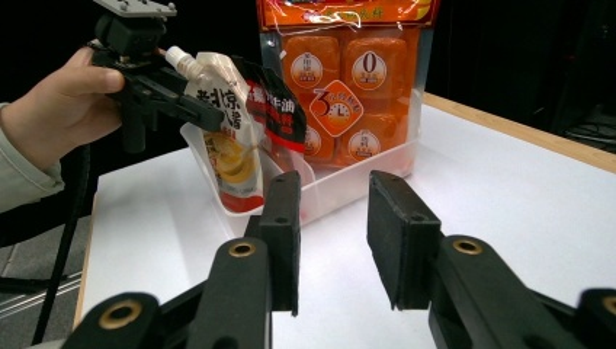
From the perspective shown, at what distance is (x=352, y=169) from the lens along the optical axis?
300 mm

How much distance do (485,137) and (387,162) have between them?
181 mm

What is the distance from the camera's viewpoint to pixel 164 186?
413mm

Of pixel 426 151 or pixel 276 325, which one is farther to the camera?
pixel 426 151

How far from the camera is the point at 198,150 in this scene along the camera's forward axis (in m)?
0.346

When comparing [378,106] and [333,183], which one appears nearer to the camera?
[333,183]

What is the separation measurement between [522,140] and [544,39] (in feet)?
3.896

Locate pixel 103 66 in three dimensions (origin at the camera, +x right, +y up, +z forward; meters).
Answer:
(-0.189, 0.102, 0.291)

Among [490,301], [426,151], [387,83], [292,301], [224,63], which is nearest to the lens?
[490,301]

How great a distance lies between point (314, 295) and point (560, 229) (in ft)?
0.720

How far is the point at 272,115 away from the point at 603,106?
216.3 cm

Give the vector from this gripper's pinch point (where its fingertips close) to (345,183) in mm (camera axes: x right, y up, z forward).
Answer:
(28, 0, 196)

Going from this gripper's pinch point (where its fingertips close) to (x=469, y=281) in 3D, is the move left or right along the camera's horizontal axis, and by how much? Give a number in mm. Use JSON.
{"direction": "right", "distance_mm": 21}

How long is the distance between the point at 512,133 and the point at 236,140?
37.6cm

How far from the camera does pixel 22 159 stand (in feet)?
1.008

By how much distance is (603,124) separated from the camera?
1.599 meters

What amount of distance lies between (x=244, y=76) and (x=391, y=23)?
15.0cm

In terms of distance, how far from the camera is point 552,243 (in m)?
0.259

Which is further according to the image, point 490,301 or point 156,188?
point 156,188

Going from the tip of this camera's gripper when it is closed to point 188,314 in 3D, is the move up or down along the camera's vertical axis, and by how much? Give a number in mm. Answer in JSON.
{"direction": "down", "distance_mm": 20}

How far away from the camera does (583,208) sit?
0.286 m

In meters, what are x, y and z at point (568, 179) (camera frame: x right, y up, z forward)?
(0.269, -0.004, 0.321)

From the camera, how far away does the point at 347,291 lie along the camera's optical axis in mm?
249

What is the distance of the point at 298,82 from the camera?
13.72 inches

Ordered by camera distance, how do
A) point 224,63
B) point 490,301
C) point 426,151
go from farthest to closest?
point 426,151 > point 224,63 > point 490,301

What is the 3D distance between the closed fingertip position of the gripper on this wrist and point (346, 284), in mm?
164

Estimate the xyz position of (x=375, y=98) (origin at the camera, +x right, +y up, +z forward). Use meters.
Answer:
(0.072, 0.081, 0.328)
